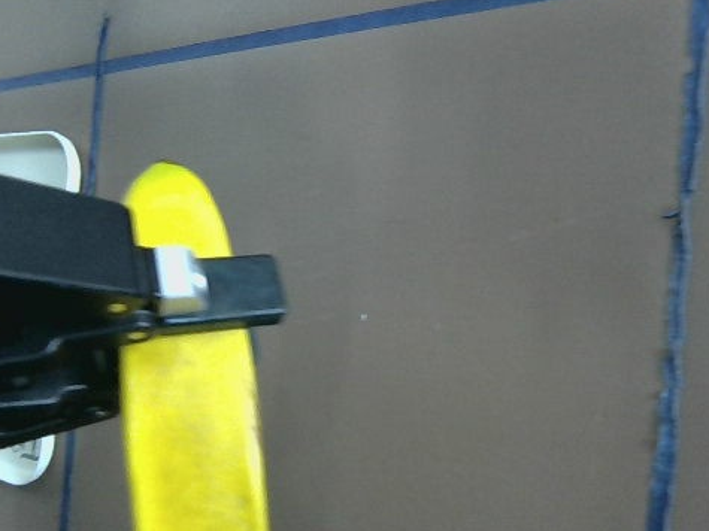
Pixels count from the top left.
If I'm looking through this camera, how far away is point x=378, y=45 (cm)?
39.3 cm
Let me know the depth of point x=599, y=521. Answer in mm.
312 mm
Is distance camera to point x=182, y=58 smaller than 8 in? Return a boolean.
false
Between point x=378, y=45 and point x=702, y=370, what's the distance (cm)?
23.9 cm
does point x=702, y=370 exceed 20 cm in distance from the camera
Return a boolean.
true
